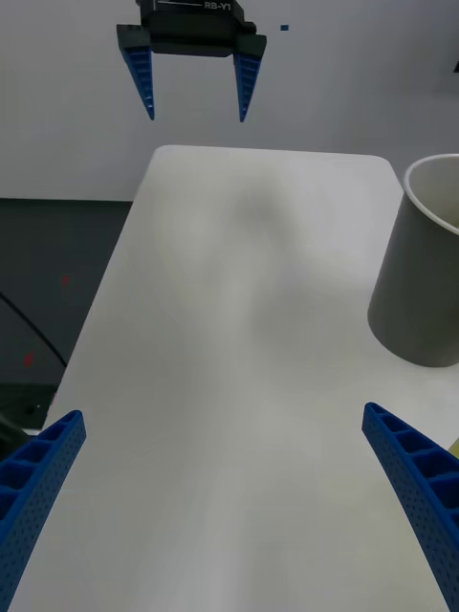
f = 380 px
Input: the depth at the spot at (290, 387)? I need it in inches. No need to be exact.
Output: 20 inches
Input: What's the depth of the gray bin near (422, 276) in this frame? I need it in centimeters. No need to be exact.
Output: 44 centimeters
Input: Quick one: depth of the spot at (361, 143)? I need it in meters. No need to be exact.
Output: 1.79 meters
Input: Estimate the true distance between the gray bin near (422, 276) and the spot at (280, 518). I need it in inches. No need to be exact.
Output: 12 inches
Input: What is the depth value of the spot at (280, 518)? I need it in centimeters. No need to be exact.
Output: 40 centimeters
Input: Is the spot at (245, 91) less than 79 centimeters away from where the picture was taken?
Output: yes
